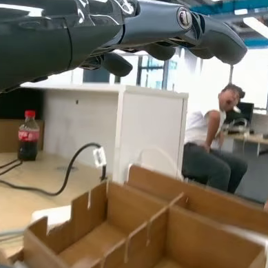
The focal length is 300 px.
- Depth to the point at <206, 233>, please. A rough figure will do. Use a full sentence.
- From the viewpoint of this photo, the point at <206, 233> is 23cm away.
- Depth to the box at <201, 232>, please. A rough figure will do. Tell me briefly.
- The camera depth at the box at <201, 232> is 24cm.
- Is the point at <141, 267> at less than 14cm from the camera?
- nope
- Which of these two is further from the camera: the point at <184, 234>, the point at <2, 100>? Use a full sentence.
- For the point at <184, 234> versus the point at <2, 100>, the deeper object is the point at <2, 100>.
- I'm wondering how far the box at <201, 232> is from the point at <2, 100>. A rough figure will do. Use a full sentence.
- Measured point to point, the point at <2, 100> and the box at <201, 232> are 90cm apart.
